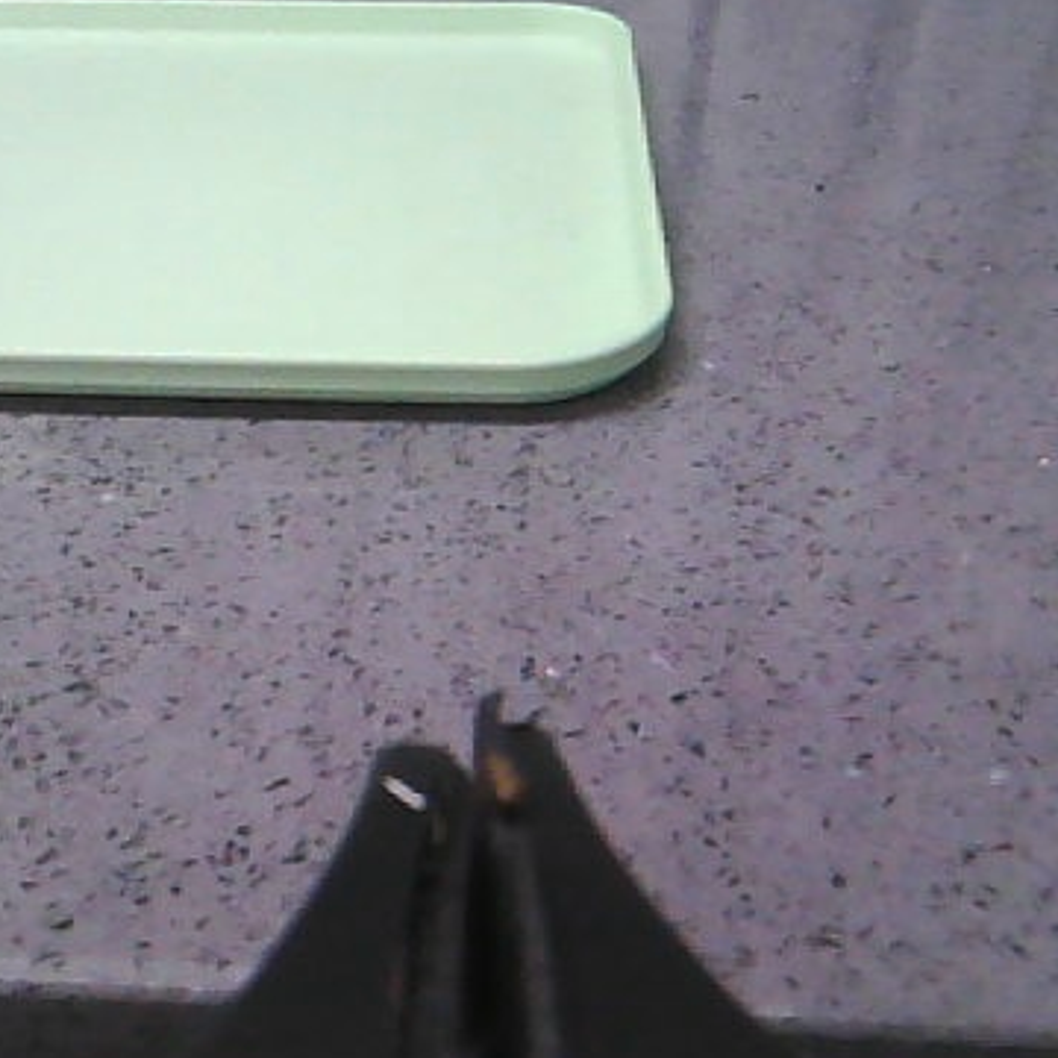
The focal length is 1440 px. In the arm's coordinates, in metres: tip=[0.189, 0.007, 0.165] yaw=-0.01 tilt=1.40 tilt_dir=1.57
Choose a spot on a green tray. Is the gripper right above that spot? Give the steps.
Green tray: at (348, 201)
Where the gripper would land: below the image
Error right in the image ≈ -0.032 m
Error up in the image ≈ 0.284 m
Image right, in the arm's axes = (cos(yaw), sin(yaw)) = (cos(-0.01), sin(-0.01)) = (1.000, -0.010)
Image up, in the arm's axes = (-sin(yaw), cos(yaw)) = (0.010, 1.000)
Move = error right × image right + error up × image up = -0.032 × (1.000, -0.010) + 0.284 × (0.010, 1.000) = (-0.029, 0.284) m
Goal = tip + move = (0.189, 0.007) + (-0.029, 0.284) = (0.160, 0.291) m
Distance to move = √((-0.029)² + 0.284²) = 0.285 m
Lined up (within 0.02 m)? 0.285 ≥ 0.02, so no
